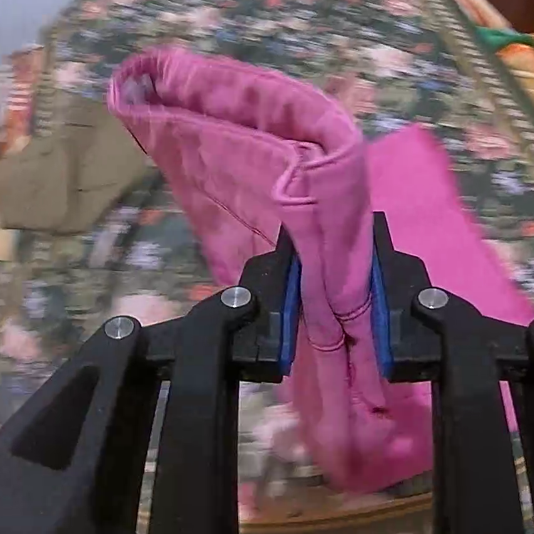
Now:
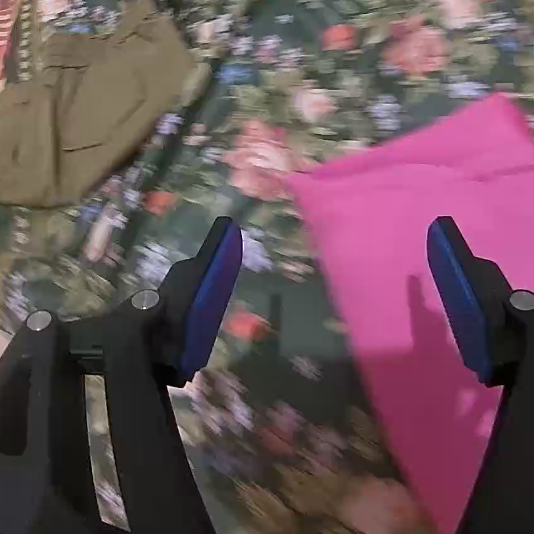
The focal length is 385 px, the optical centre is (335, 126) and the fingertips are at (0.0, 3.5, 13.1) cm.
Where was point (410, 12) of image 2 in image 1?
[349, 68]
